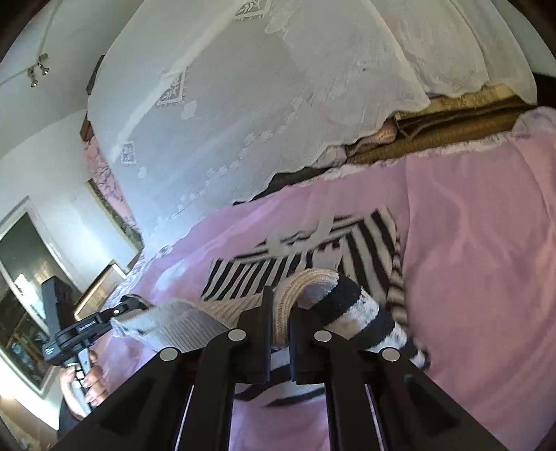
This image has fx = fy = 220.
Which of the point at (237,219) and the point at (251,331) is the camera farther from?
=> the point at (237,219)
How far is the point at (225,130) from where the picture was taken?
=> 72.6cm
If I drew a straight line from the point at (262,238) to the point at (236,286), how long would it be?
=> 14.5cm
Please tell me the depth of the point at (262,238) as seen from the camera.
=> 51.9cm
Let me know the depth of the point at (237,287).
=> 40.6cm
